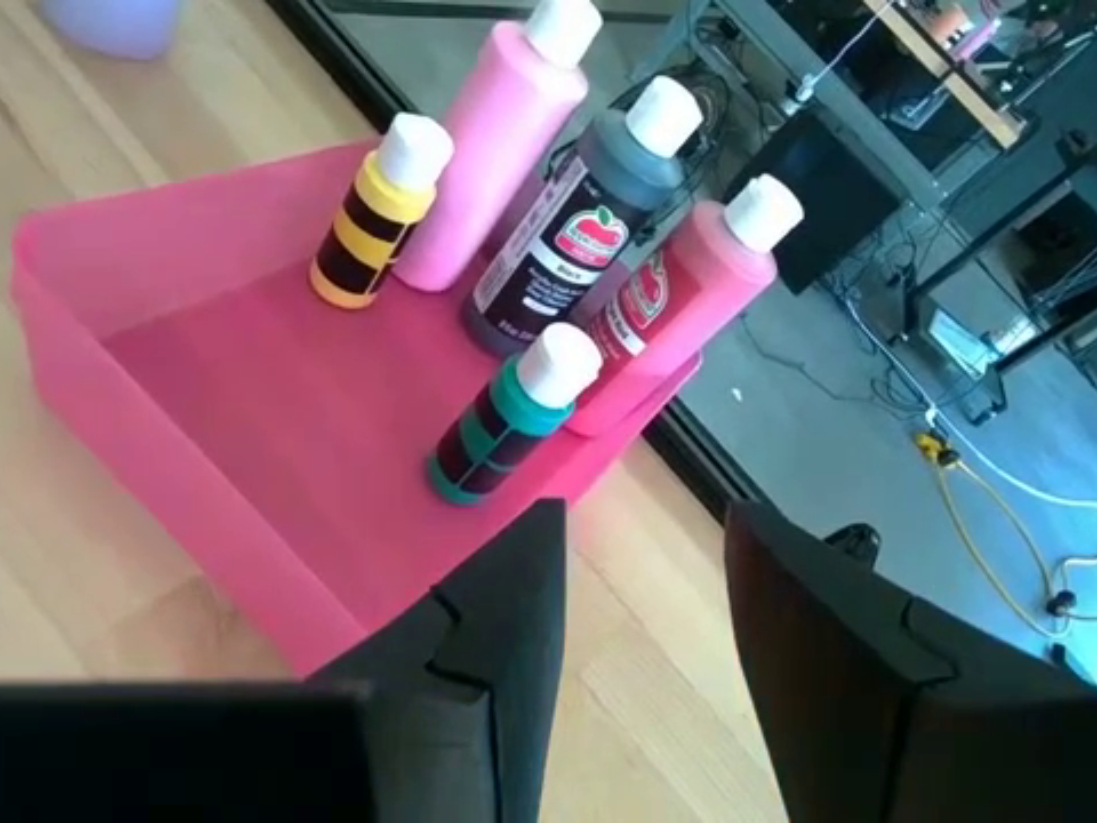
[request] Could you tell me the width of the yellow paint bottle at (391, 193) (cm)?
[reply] ~3.1 cm
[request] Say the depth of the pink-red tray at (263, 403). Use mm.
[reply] ~313 mm
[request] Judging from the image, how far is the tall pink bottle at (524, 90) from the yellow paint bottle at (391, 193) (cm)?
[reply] ~7.2 cm
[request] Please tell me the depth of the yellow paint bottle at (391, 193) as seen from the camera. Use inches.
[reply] ~12.5 in
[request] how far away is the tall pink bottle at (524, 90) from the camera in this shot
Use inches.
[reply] ~12.5 in
